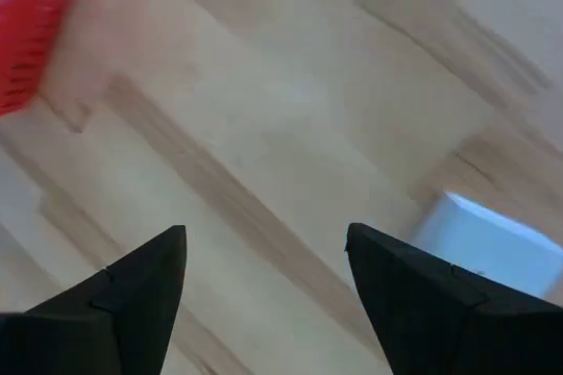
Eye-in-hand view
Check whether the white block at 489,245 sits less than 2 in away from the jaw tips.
no

